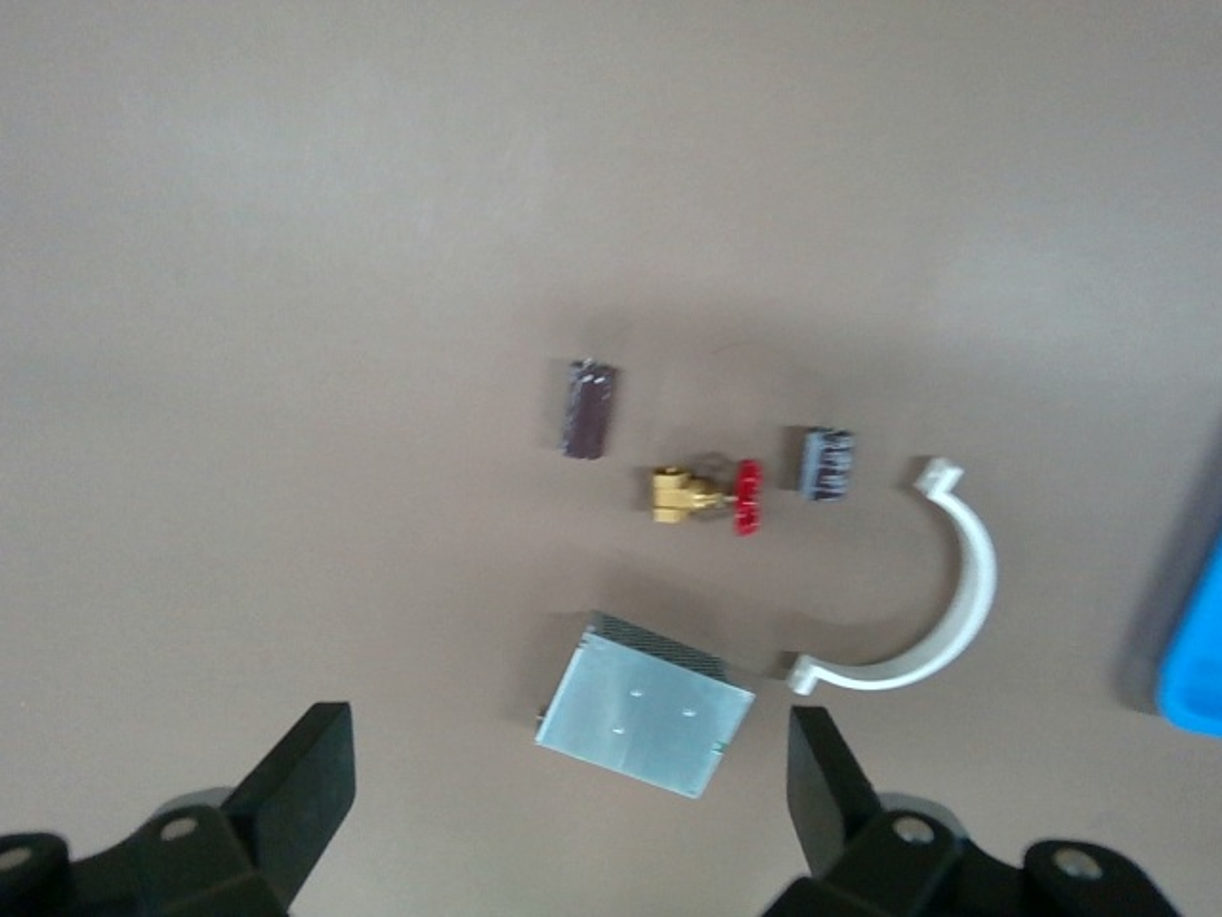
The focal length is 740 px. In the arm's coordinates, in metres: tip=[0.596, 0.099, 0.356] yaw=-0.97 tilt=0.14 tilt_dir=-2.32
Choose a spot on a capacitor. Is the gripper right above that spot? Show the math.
Capacitor: pixel (590, 409)
Spot straight below the gripper: (584, 445)
Offset right in the picture: about 0.005 m
Offset up in the picture: about 0.023 m
Picture right, in the arm's axes = (cos(yaw), sin(yaw)) = (cos(-0.97), sin(-0.97)) = (0.565, -0.825)
Picture up, in the arm's axes = (-sin(yaw), cos(yaw)) = (0.825, 0.565)
Move = offset right * picture right + offset up * picture up = 0.005 * (0.565, -0.825) + 0.023 * (0.825, 0.565) = (0.022, 0.009) m
Goal = tip + move = (0.596, 0.099) + (0.022, 0.009) = (0.618, 0.108) m
Distance to move = sqrt(0.022^2 + 0.009^2) = 0.024 m
Lined up (within 0.02 m)? 0.024 >= 0.02, so no
